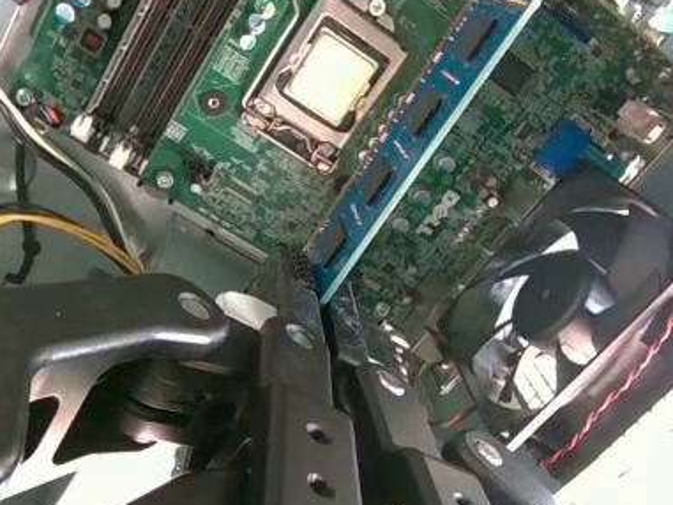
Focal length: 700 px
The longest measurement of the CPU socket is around 6.9 centimetres.
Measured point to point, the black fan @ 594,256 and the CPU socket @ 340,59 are 13.5 centimetres apart.
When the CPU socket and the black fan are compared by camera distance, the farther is the CPU socket.
